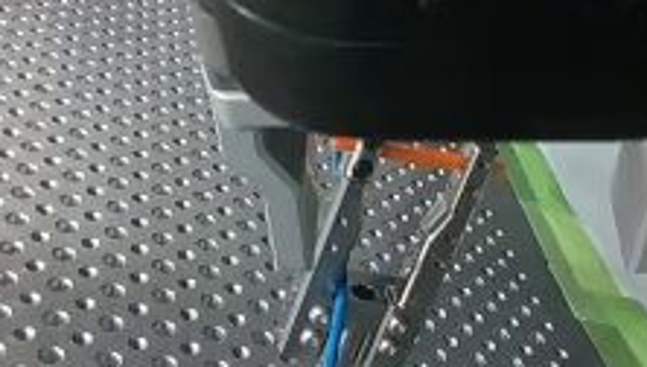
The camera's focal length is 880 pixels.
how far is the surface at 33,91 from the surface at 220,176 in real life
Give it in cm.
10.9
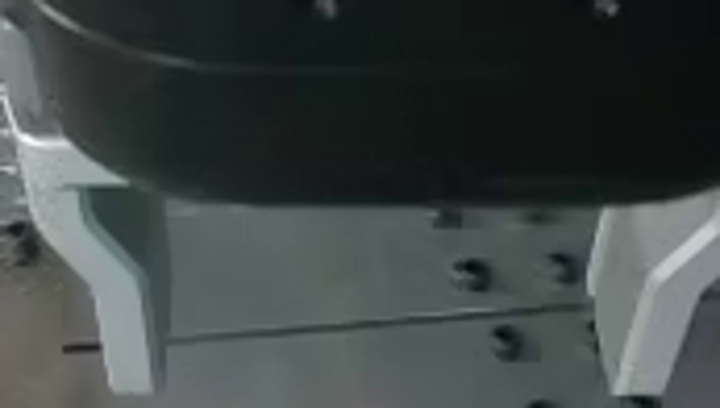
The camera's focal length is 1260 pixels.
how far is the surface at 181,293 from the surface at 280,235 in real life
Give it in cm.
4.3
